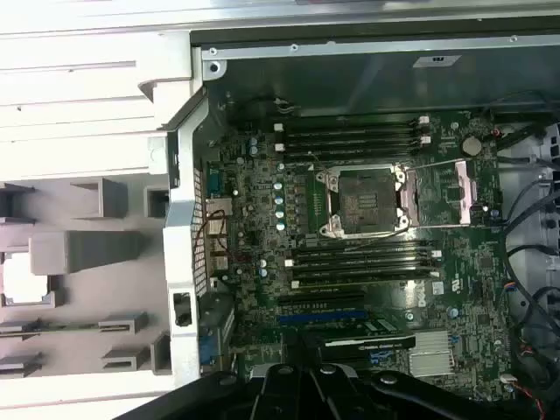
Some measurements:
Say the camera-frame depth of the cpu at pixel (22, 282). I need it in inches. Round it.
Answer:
Around 14 in
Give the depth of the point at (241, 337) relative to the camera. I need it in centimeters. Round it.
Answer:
Around 35 cm
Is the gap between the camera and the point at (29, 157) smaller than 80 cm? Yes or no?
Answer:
Yes
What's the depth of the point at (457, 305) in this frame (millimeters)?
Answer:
Around 359 mm
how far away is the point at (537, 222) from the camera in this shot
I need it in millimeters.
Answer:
Around 377 mm
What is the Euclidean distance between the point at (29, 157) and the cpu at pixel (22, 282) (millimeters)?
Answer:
Around 133 mm
